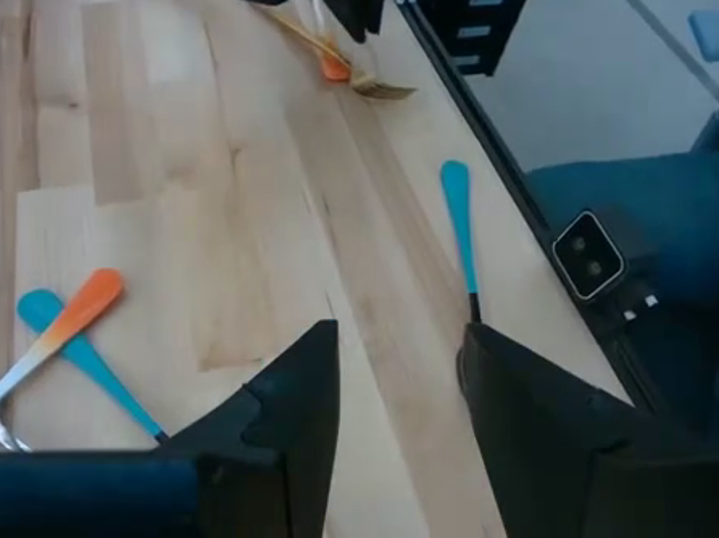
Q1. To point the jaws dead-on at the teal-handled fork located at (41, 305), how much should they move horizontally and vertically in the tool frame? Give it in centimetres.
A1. Move 18 cm left and 7 cm down.

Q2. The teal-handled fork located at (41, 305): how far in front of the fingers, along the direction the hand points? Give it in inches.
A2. About 6 in along the axis.

